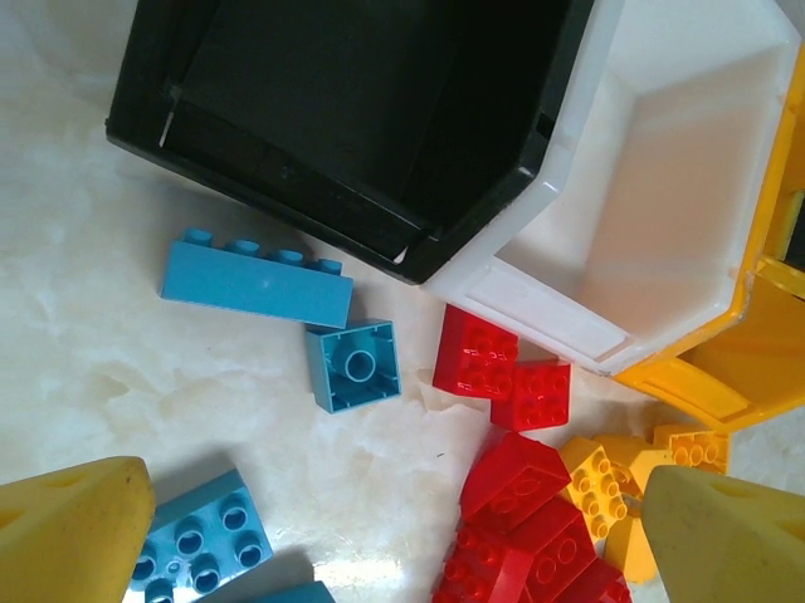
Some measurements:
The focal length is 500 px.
the light blue bricks located at (258,279) vertical displacement from gripper boresight, wrist camera (centimeters; count down as positive):
-0.6
approach-axis distance from the fingertips to the light blue bricks located at (258,279) (centimeters):
8.5
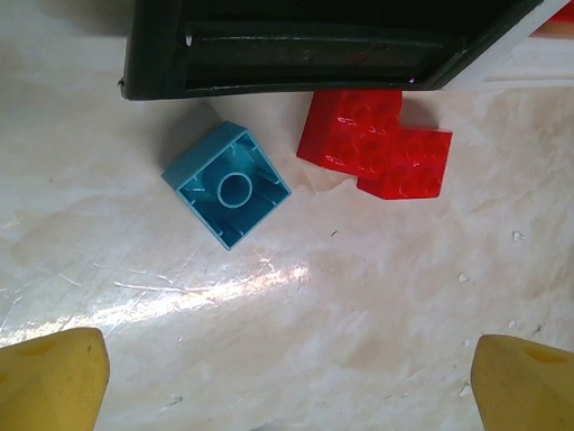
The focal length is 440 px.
the upturned light blue brick vertical displacement from gripper boresight, wrist camera (centimeters; positive means down):
-0.5
approach-axis distance from the fingertips to the upturned light blue brick (centimeters):
7.3
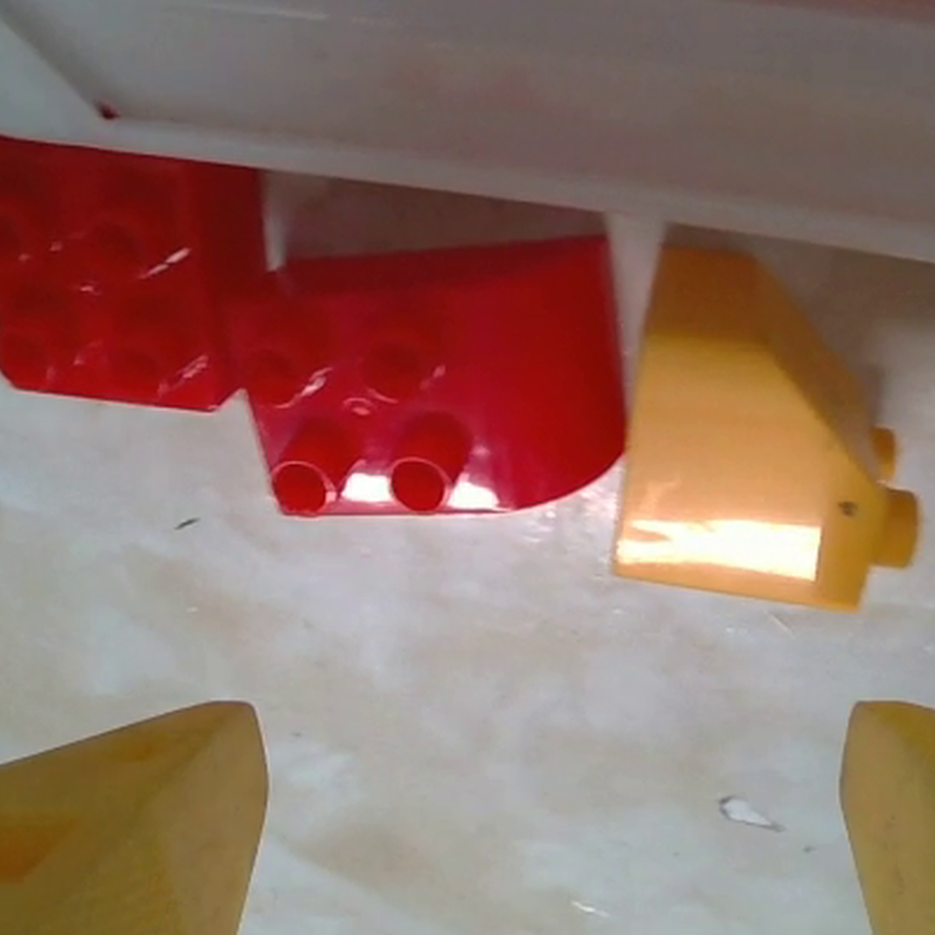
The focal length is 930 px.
the white bin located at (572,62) vertical displacement from gripper boresight, wrist camera (centimeters; count down as positive):
-6.5
approach-axis distance from the fingertips to the red square brick located at (104,284) (centimeters):
4.3
